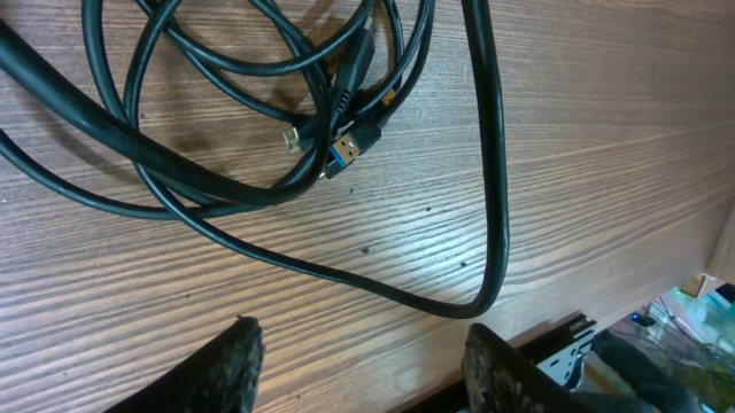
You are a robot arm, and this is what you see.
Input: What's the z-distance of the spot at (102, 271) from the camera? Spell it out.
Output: seven inches
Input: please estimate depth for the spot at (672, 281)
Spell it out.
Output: twenty-four inches
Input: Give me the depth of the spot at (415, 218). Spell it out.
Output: eleven inches
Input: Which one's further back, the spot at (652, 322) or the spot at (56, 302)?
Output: the spot at (652, 322)
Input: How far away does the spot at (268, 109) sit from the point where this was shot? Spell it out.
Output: seven inches
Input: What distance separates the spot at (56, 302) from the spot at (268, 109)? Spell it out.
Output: five inches
